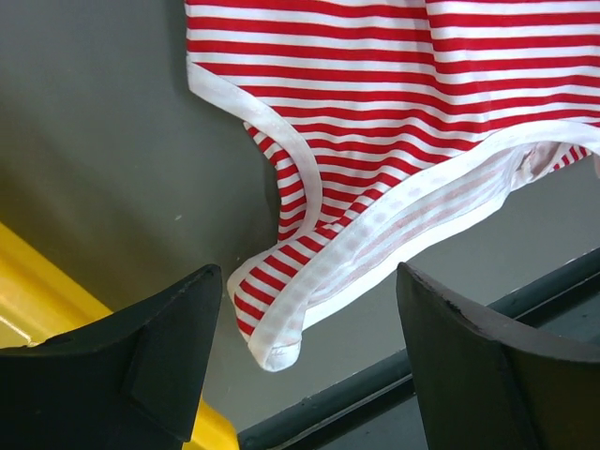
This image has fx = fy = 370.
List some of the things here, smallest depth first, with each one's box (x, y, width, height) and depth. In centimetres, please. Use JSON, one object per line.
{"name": "yellow plastic object", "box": [0, 223, 239, 227], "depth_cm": 12.8}
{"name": "red white striped shirt", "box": [187, 0, 413, 370], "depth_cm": 18.0}

